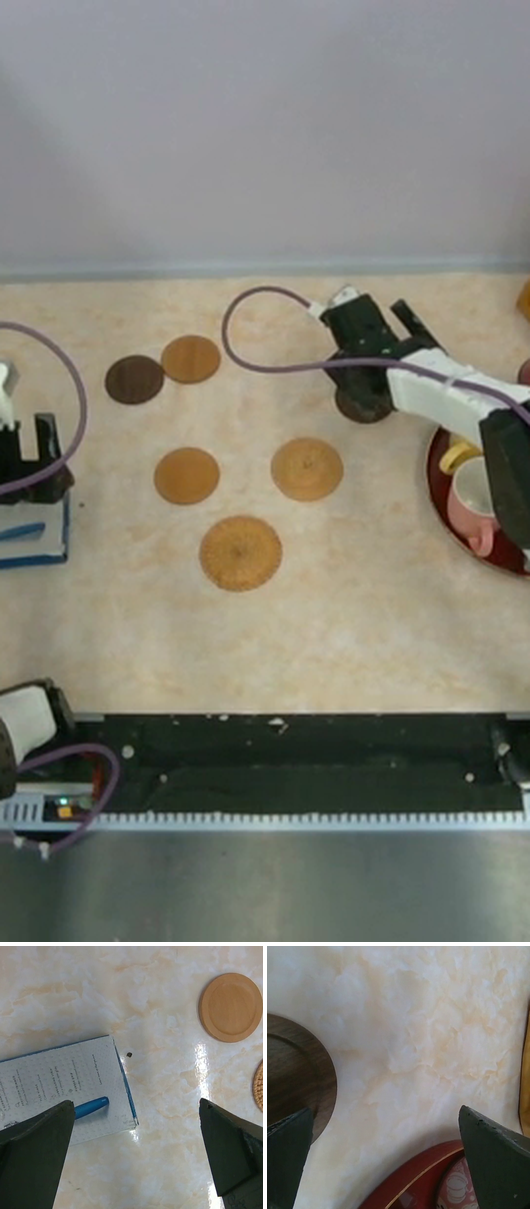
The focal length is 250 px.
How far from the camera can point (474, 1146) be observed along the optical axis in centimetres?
12.3

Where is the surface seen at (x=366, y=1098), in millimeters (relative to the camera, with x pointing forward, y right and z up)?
(182, -24, -16)

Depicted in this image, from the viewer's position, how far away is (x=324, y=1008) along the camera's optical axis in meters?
0.147

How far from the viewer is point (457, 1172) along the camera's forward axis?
248mm

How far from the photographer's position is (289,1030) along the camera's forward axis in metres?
0.135

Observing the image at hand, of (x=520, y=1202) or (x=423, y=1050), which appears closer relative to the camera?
(x=520, y=1202)

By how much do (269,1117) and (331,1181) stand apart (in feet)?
0.234

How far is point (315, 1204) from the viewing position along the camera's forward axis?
174 mm

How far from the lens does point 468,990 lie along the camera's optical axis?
8.91 inches

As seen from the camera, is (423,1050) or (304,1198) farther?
(423,1050)

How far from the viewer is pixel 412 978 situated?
18.3 centimetres

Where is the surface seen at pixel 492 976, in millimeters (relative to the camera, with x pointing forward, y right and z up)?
(244, 93, 100)

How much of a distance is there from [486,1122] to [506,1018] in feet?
0.657

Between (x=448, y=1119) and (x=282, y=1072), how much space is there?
169mm

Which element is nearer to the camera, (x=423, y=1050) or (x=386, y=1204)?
(x=386, y=1204)

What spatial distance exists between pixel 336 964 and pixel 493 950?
0.165m

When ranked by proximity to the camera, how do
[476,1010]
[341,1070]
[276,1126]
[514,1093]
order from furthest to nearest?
[514,1093] > [476,1010] > [341,1070] > [276,1126]

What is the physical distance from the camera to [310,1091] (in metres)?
0.150

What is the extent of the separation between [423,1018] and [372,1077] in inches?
2.54

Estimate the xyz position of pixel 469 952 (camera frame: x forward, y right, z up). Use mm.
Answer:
(215, 62, 110)

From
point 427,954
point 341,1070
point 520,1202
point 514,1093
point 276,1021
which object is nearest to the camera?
point 520,1202

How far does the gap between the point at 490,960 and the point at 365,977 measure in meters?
0.141

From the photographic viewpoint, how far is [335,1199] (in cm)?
18.5
